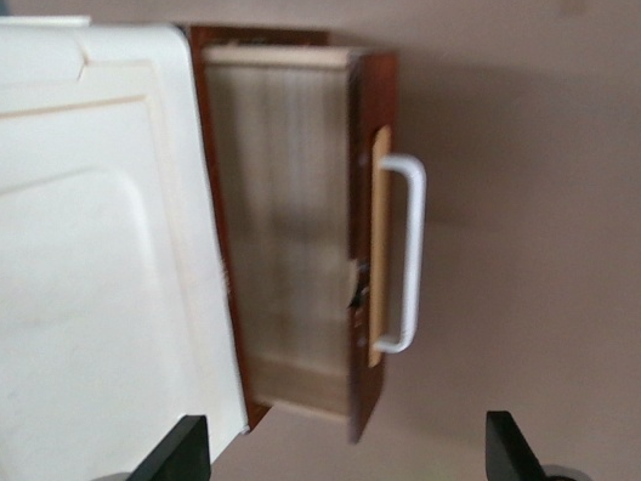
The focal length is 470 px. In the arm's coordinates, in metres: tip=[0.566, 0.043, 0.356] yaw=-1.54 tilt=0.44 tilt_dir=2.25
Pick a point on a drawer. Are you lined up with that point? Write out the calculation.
Drawer: pixel (291, 228)
Where the gripper would land: (491, 158)
Error right in the picture ~ -0.127 m
Error up in the picture ~ -0.025 m
Picture right, in the arm's axes = (cos(yaw), sin(yaw)) = (cos(-1.54), sin(-1.54)) = (0.031, -1.000)
Picture up, in the arm's axes = (-sin(yaw), cos(yaw)) = (1.000, 0.031)
Move = error right * picture right + error up * picture up = -0.127 * (0.031, -1.000) + (-0.025) * (1.000, 0.031) = (-0.029, 0.126) m
New position = tip + move = (0.566, 0.043) + (-0.029, 0.126) = (0.537, 0.169) m
Distance to move = sqrt((-0.029)**2 + 0.126**2) = 0.129 m
Lined up (within 0.02 m)? 0.129 >= 0.02, so no
